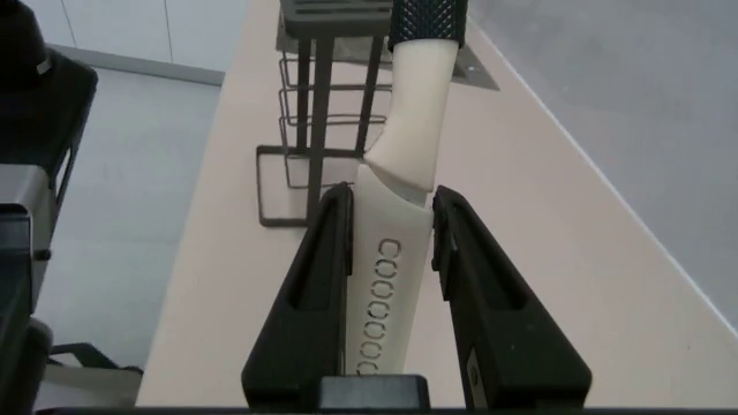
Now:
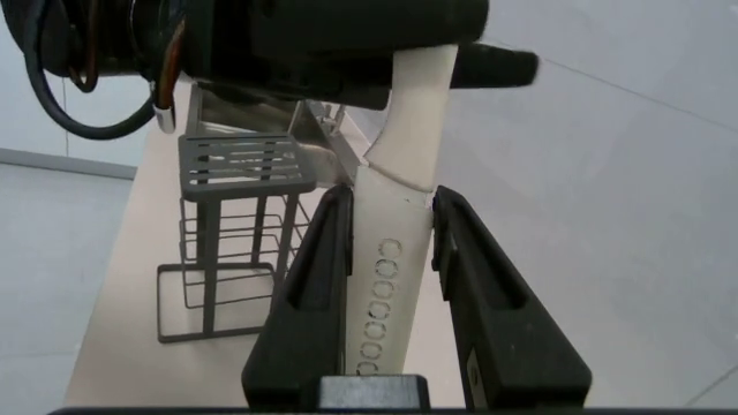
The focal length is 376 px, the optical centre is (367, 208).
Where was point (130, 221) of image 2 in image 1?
[227, 102]
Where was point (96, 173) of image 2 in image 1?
[198, 80]
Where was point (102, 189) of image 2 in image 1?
[204, 96]
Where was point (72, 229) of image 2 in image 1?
[181, 133]
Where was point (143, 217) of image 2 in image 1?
[240, 98]
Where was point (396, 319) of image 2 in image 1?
moved
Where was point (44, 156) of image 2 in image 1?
[153, 63]
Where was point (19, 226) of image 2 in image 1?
[139, 129]
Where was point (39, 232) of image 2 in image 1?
[155, 135]
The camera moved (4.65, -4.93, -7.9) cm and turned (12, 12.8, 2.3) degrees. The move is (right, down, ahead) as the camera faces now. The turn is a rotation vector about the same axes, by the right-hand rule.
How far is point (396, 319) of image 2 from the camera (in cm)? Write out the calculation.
In image 1: it moved, so can't triangulate
Depth by eye ≈ 12.4 cm
